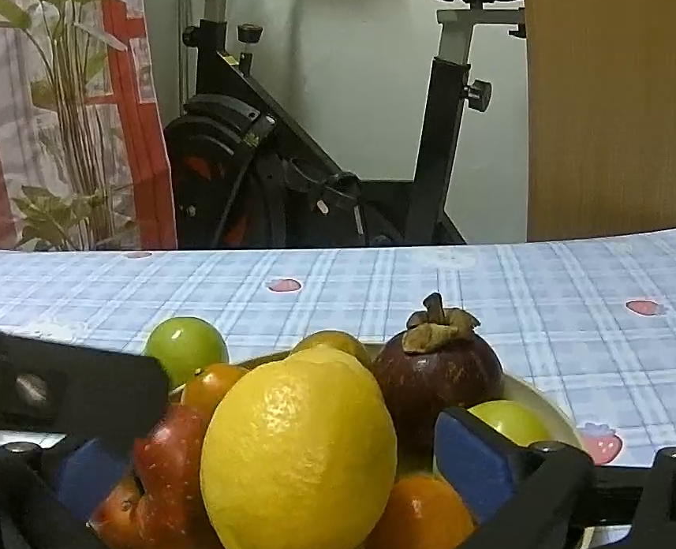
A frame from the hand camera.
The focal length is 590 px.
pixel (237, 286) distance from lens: 17.8 inches
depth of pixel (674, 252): 18.0 inches
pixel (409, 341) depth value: 9.6 inches
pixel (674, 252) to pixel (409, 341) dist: 13.6 inches
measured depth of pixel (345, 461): 5.2 inches
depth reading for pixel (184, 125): 51.6 inches
